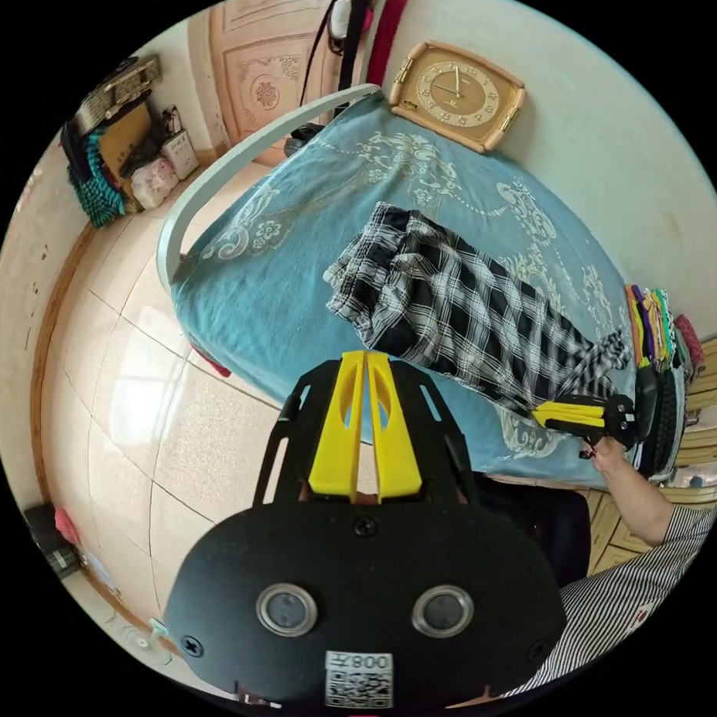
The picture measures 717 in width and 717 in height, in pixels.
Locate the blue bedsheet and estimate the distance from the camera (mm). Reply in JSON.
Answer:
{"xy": [294, 271], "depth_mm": 311}

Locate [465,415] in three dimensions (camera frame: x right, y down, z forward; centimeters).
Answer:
(17.1, 9.2, 31.9)

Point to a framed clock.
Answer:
(459, 97)

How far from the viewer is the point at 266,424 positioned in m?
0.849

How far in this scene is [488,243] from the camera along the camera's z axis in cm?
39.5

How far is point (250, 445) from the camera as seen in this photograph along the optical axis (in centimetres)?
82.4

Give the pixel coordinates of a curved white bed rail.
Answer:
(247,150)

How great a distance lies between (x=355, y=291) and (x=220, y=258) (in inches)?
9.17

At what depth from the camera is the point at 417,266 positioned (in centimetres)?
31.5

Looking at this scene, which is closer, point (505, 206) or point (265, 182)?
point (265, 182)

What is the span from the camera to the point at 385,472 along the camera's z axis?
65 millimetres

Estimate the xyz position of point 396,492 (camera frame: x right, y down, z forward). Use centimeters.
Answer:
(1.2, 4.2, 6.0)

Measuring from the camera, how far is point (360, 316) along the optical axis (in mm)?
279

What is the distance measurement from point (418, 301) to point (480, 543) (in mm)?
306

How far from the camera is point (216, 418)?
2.702ft

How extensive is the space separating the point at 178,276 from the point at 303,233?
0.716ft

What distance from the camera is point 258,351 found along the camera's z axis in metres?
0.289

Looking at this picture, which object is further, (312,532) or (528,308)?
(528,308)

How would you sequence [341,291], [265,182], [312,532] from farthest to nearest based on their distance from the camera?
[265,182] → [341,291] → [312,532]

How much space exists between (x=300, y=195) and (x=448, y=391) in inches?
17.31

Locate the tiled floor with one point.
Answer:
(124, 387)
